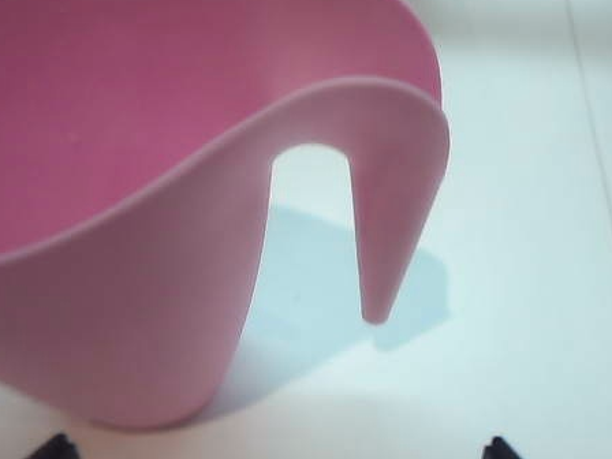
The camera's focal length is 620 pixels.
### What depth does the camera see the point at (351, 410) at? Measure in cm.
approximately 32.1 cm

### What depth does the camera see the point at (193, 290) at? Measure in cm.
approximately 20.1 cm

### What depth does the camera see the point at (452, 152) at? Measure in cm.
approximately 42.7 cm

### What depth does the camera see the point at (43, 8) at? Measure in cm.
approximately 23.1 cm

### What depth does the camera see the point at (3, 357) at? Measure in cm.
approximately 20.3 cm

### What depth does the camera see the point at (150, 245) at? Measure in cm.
approximately 16.9 cm

